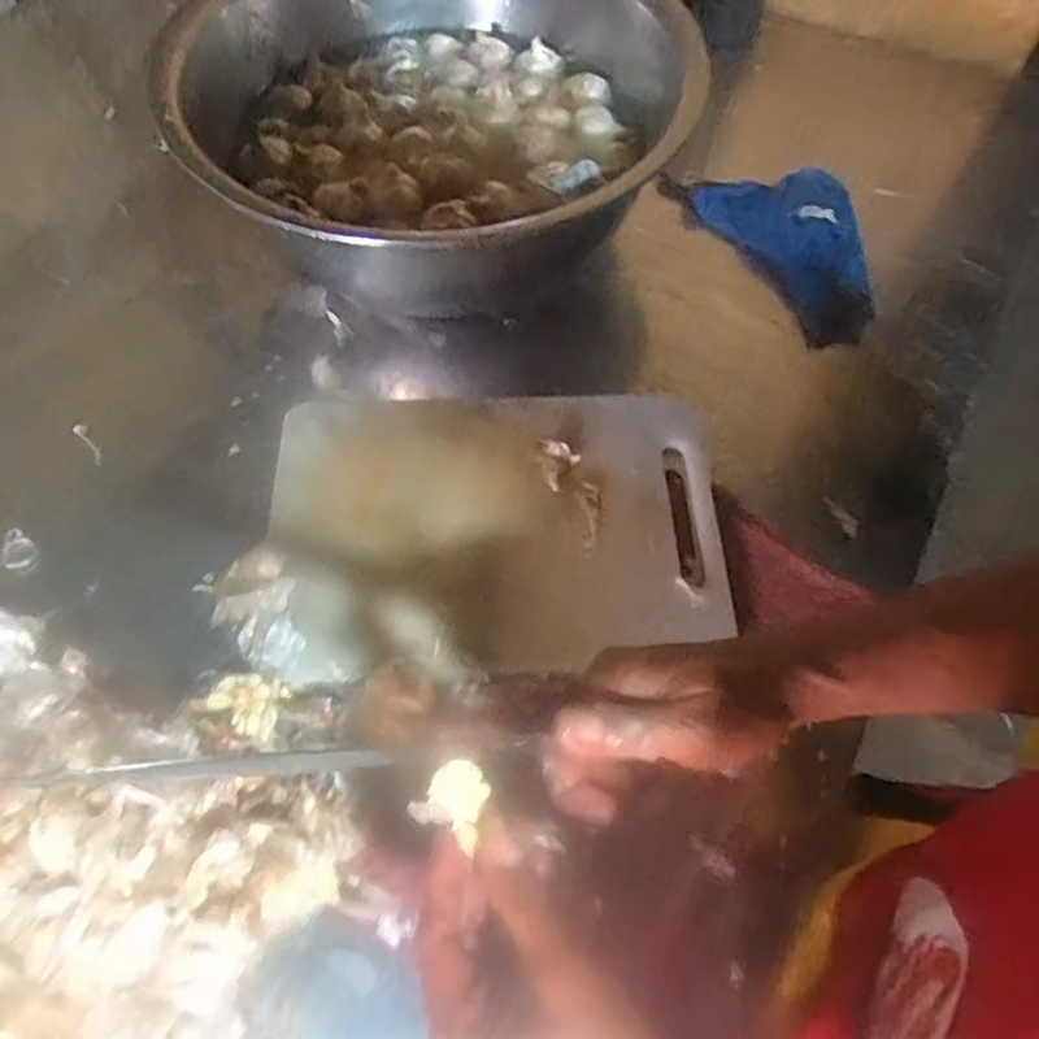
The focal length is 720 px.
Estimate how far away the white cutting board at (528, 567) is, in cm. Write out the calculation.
Endpoints: (268, 537), (719, 528)
Physical size ≈ 34.9 cm
Apparent size = √((719 − 268)² + (537 − 528)²) = 451 px
Depth = focal length × physical size / apparent size = 720 × 34.9 / 451 = 55.7 cm
